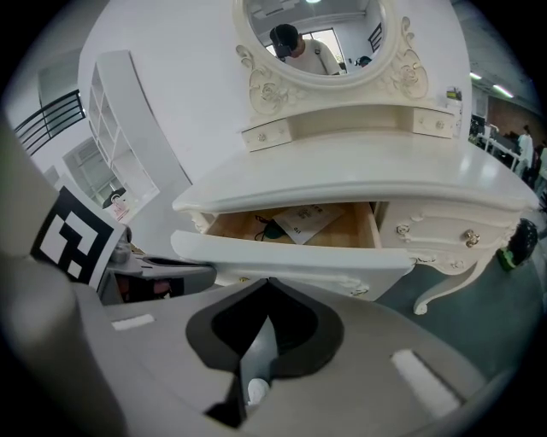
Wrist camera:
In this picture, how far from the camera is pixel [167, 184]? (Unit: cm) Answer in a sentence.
In this image, the depth of pixel [167, 184] is roughly 73.2 cm.

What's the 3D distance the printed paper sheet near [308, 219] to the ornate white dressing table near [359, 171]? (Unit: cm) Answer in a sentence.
The segment joining the printed paper sheet near [308, 219] and the ornate white dressing table near [359, 171] has a length of 15.9 cm.

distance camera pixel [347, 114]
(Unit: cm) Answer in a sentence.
The distance between the lens and pixel [347, 114] is 33.0 cm.

